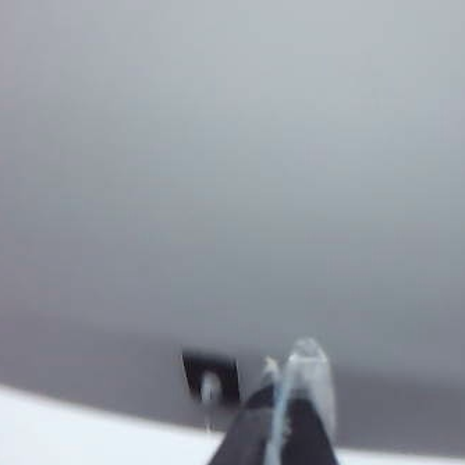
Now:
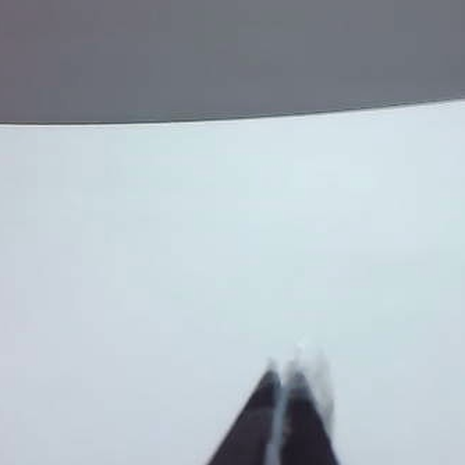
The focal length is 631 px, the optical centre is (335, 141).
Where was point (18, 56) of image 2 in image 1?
[91, 266]
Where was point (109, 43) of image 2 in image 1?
[177, 269]
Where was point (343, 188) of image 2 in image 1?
out of view
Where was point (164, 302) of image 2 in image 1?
out of view
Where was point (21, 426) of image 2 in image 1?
out of view
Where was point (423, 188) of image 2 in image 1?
out of view
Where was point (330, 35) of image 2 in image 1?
[391, 295]
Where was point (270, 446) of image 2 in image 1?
on the gripper
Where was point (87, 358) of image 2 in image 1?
out of view
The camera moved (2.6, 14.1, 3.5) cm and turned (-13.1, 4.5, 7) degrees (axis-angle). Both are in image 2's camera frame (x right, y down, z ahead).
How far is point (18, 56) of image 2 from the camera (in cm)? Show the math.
Match in image 1: (91, 266)
Lens distortion: small
Corrected for the turn = (91, 266) rotated by (13.1, -4.5, -7) degrees = (48, 154)
Shift in y = 154 - 56 = 98 px
Pixels from centre = 154 - 141 = 13 px
Depth = (focal length · move down - pixels from centre · move ahead) / shift = (631 · 14.1 - 13 · 3.5) / 98 = (8897.1 - 45.5) / 98 = 8851.6 / 98 = 90.3 cm
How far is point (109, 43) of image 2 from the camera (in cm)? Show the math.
Match in image 1: (177, 269)
Lens distortion: small
Corrected for the turn = (177, 269) rotated by (13.1, -4.5, -7) degrees = (136, 146)
Shift in y = 146 - 43 = 103 px
Pixels from centre = 146 - 141 = 5 px
Depth = (focal length · move down - pixels from centre · move ahead) / shift = (631 · 14.1 - 5 · 3.5) / 103 = (8897.1 - 17.5) / 103 = 8879.6 / 103 = 86.2 cm
